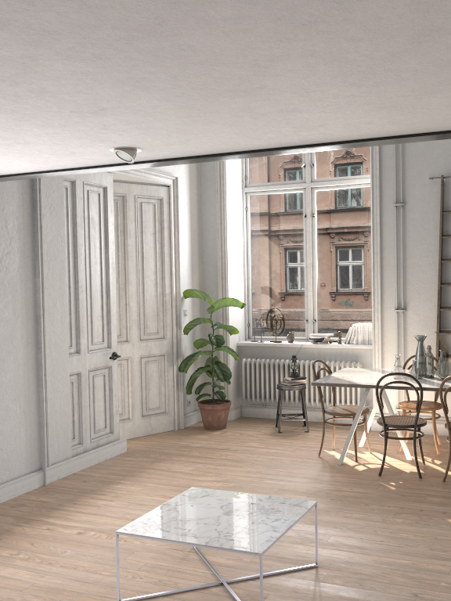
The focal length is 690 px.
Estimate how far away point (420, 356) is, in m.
6.561
